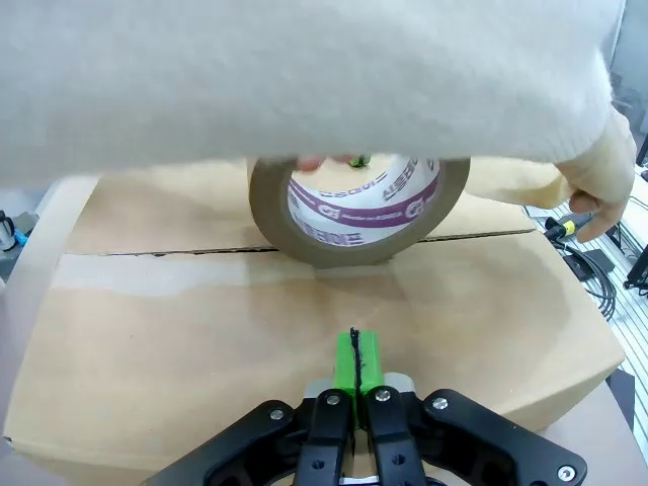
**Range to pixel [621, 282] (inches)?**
Roughly 23.3in.

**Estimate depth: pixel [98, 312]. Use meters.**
It's about 0.165m away.

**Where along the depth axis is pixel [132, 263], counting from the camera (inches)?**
The depth is 7.3in.

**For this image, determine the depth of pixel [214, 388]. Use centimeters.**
It's about 13.9cm away.

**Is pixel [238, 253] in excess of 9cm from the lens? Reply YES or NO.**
YES

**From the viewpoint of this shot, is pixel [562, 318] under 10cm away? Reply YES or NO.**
NO

